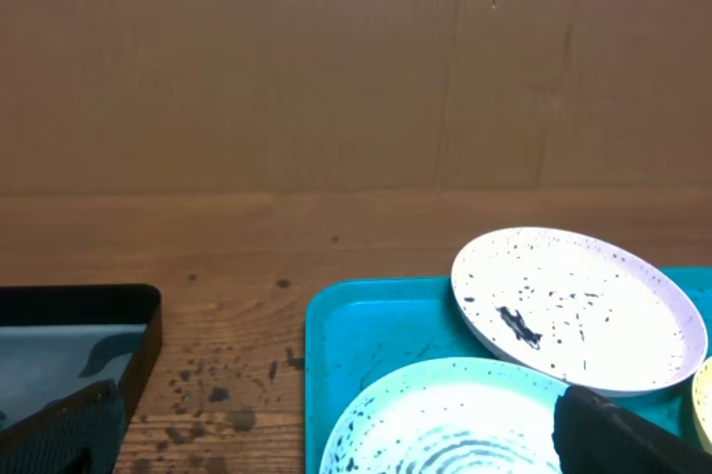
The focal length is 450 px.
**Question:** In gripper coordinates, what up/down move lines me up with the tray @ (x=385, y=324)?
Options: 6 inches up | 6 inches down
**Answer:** 6 inches down

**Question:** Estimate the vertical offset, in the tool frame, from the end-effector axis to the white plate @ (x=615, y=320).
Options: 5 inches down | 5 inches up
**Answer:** 5 inches down

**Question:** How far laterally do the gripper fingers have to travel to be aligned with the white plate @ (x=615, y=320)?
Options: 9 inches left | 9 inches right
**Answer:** 9 inches right

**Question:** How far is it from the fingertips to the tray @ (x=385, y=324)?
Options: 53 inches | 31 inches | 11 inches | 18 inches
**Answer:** 11 inches

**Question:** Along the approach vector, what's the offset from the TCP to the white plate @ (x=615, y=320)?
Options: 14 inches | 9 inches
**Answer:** 9 inches

